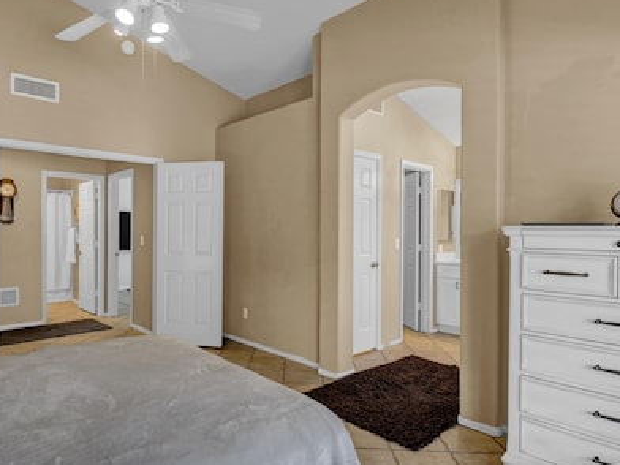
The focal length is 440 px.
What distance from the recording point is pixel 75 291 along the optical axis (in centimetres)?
708

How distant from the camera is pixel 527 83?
8.94ft

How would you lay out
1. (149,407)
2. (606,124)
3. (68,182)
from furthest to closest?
(68,182), (606,124), (149,407)

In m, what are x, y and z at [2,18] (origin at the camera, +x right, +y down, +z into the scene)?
(-2.61, -1.81, 3.59)

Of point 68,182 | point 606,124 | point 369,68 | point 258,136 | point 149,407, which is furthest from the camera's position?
point 68,182

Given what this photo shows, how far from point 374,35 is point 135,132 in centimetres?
254

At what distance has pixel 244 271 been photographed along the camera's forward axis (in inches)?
186

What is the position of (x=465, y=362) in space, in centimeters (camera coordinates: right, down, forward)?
(99, 85, 292)

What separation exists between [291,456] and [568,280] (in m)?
1.57

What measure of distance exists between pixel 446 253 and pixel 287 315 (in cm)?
261

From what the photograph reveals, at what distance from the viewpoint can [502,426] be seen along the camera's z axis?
2.80 metres

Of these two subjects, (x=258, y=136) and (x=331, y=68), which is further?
(x=258, y=136)

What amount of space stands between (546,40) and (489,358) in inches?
74.9

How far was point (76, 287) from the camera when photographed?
700 centimetres

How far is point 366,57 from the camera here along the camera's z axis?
3.48m

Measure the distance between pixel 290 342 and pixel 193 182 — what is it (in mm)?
1943

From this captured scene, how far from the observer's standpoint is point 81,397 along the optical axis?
5.05ft

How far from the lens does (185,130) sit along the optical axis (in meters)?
4.83

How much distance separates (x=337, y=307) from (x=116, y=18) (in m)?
2.60

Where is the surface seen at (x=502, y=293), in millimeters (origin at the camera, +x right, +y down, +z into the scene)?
(1157, 374, 2776)

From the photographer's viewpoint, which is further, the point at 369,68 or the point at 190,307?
the point at 190,307

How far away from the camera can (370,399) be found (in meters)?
3.29

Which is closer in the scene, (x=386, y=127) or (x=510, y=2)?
(x=510, y=2)
